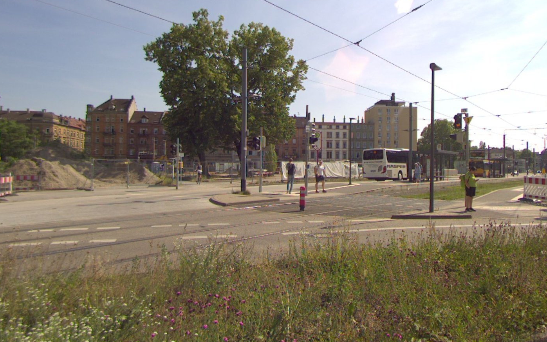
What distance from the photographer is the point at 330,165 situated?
138 ft

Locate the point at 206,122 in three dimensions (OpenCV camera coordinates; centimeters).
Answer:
(-805, -565, 4672)

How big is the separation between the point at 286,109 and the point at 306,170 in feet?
56.5

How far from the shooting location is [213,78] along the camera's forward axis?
4502cm

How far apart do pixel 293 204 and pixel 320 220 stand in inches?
167

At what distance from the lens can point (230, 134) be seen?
52.1m

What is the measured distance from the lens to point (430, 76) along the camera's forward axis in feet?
40.1

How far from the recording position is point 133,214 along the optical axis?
11.4 m

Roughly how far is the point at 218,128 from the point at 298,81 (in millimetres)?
15896

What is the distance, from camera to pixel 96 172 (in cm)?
3747

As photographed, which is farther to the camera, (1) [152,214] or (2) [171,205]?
(2) [171,205]

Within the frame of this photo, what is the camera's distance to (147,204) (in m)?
14.6

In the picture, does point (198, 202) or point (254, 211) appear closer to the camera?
point (254, 211)

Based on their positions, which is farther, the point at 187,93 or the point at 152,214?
the point at 187,93

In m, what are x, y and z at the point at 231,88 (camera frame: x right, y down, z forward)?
(-6.02, -11.66, 56.35)

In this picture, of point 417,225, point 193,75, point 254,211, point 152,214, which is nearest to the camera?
point 417,225

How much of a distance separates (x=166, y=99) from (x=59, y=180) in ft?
77.3

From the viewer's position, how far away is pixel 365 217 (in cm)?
1079

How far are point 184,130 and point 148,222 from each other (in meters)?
39.0

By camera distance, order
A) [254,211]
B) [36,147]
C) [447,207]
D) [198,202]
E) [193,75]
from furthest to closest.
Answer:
[193,75], [36,147], [198,202], [447,207], [254,211]

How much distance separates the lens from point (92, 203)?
596 inches

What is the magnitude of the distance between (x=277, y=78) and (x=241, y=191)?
3901 centimetres

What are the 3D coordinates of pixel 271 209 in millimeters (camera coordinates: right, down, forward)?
(-74, 1208, 12574)
